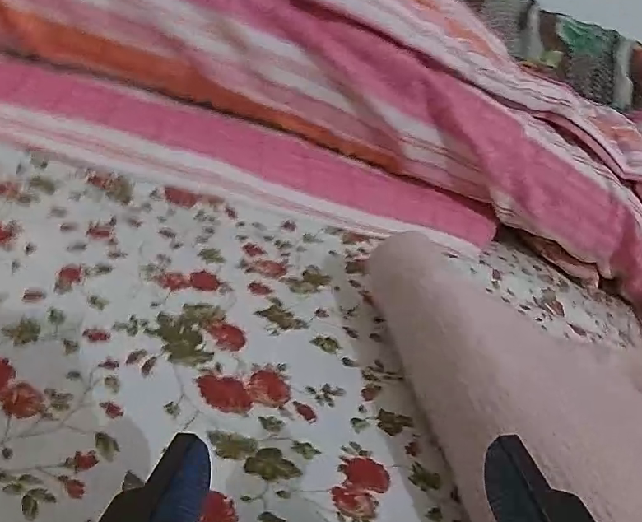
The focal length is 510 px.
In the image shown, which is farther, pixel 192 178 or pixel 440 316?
pixel 192 178

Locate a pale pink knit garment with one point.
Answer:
[561, 400]

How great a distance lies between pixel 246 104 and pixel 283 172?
7.0 cm

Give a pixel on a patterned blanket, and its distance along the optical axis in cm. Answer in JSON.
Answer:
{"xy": [586, 46], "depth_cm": 55.6}

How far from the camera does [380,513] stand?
172 millimetres

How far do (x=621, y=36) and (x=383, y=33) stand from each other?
427mm

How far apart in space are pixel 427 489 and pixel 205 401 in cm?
9.9

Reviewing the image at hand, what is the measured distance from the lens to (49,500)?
122mm

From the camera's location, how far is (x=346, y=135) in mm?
426

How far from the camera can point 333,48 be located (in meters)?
0.377

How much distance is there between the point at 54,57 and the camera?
34.2 cm

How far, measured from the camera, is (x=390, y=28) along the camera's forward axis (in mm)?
380

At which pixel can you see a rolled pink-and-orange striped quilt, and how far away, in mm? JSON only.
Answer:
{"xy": [191, 30], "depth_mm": 350}

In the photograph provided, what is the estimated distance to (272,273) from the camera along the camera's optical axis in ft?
0.964

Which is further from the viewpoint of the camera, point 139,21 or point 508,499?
point 139,21

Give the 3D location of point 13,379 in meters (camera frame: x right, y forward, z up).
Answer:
(-0.112, 0.155, -0.039)

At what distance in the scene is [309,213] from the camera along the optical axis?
371 millimetres

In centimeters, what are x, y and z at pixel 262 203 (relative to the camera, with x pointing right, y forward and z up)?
(-4.1, 35.4, 4.1)

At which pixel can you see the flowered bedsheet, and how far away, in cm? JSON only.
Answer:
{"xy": [26, 359], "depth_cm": 16.5}

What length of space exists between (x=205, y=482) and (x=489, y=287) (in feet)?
1.159

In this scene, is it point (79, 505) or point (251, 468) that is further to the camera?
point (251, 468)
